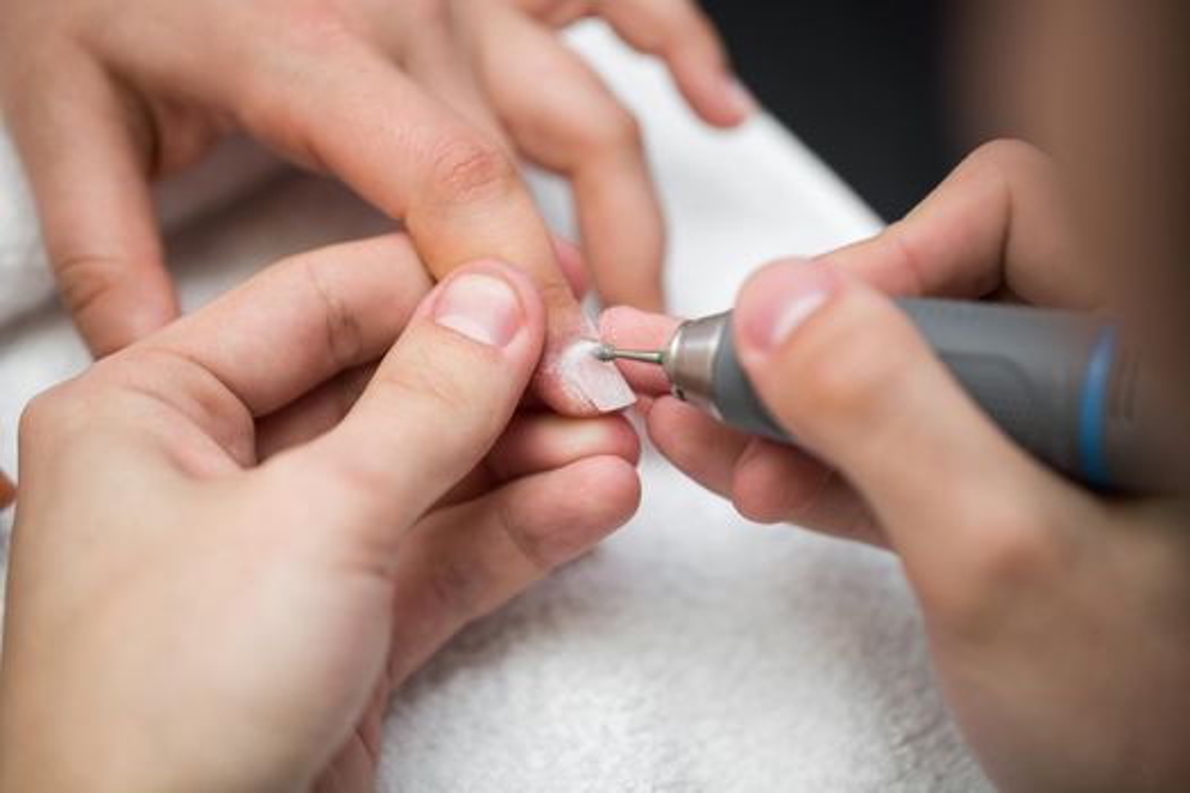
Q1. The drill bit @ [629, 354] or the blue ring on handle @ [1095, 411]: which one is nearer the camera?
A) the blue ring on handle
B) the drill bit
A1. A)

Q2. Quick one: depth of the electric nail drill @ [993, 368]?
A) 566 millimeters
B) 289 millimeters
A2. B)

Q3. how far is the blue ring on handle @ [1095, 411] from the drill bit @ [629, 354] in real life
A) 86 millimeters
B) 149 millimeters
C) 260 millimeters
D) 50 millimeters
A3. A)

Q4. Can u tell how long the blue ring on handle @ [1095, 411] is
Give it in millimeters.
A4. 23 millimeters

